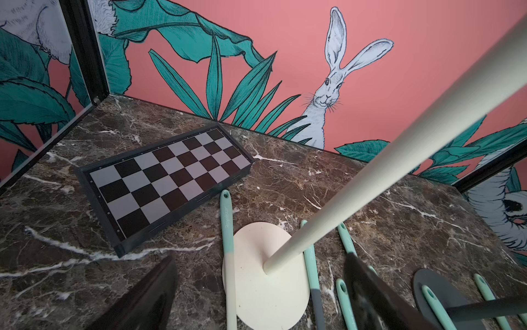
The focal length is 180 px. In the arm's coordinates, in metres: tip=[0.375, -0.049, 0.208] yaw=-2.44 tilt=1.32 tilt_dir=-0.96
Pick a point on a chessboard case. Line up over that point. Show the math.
Chessboard case: pixel (123, 244)
Going straight down, the gripper lands at: (206, 327)
Offset right in the picture ≈ -0.115 m
Offset up in the picture ≈ 0.065 m
Picture right, in the arm's axes = (cos(yaw), sin(yaw)) = (cos(-2.44), sin(-2.44)) = (-0.764, -0.645)
Picture up, in the arm's axes = (-sin(yaw), cos(yaw)) = (0.645, -0.764)
Move = offset right * picture right + offset up * picture up = -0.115 * (-0.764, -0.645) + 0.065 * (0.645, -0.764) = (0.130, 0.025) m
New position = tip + move = (0.375, -0.049) + (0.130, 0.025) = (0.505, -0.024) m
Length of the move = sqrt(0.130^2 + 0.025^2) = 0.132 m
Lined up to begin with (within 0.02 m)? 0.132 >= 0.02, so no
